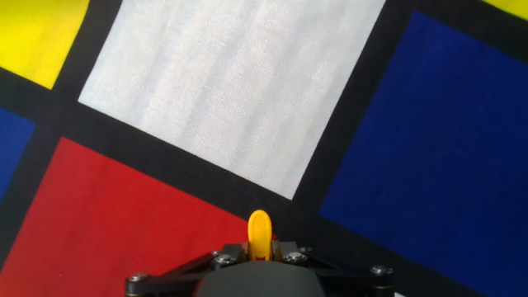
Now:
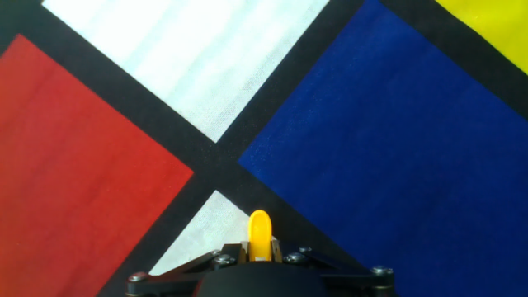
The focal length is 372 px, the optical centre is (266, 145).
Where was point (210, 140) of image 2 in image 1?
[284, 198]
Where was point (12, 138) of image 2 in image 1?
[80, 245]
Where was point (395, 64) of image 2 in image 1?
[457, 75]
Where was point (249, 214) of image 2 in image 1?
hidden
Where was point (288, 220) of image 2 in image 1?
[385, 261]
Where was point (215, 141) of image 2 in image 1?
[290, 198]
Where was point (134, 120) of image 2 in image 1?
[201, 196]
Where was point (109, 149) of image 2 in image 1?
[183, 232]
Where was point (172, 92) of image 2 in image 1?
[234, 158]
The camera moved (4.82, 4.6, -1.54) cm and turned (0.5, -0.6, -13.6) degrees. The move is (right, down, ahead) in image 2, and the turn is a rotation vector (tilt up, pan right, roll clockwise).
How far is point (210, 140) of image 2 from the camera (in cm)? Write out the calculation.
In image 1: (284, 198)
Lens distortion: small
Corrected for the turn = (284, 198) rotated by (-0.5, 0.6, 13.6) degrees = (275, 205)
Disparity in x = 275 - 210 = 65 px
Pixels from centre = 275 - 266 = 9 px
Depth = (focal length · move right - pixels from centre · move ahead) / disparity = (372 · 4.82 - 9 · (-1.54)) / 65 = (1793.04 - (-13.86)) / 65 = 1806.9 / 65 = 27.8 cm
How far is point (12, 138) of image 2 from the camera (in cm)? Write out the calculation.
In image 1: (80, 245)
Lens distortion: small
Corrected for the turn = (80, 245) rotated by (-0.5, 0.6, 13.6) degrees = (66, 202)
Disparity in y = 202 - 138 = 64 px
Pixels from centre = 202 - 145 = 57 px
Depth = (focal length · move down - pixels from centre · move ahead) / disparity = (372 · 4.6 - 57 · (-1.54)) / 64 = (1711.2 - (-87.78)) / 64 = 1798.98 / 64 = 28.1 cm
